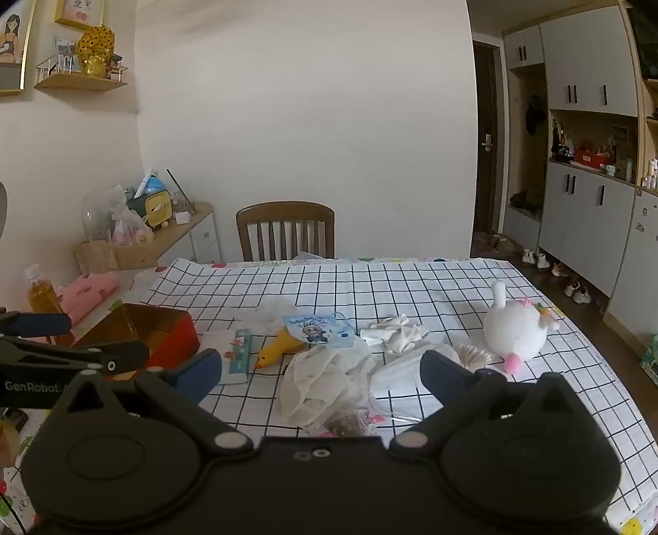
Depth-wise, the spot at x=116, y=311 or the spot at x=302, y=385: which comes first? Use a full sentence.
Comparing the spot at x=116, y=311 with the spot at x=302, y=385, the nearer to the camera is the spot at x=302, y=385.
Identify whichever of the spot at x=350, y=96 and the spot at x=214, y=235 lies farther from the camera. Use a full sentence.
Of the spot at x=350, y=96 and the spot at x=214, y=235, the camera is farther from the spot at x=214, y=235.
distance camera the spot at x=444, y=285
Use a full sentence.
The spot at x=444, y=285 is at a depth of 24.5 in.
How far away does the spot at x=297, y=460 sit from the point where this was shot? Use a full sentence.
The camera is separated from the spot at x=297, y=460 by 2.0 in.
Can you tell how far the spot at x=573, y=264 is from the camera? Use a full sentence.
The camera sees the spot at x=573, y=264 at a depth of 71.2 in.
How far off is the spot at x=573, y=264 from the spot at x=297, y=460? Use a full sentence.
The spot at x=297, y=460 and the spot at x=573, y=264 sit about 103.8 in from each other.
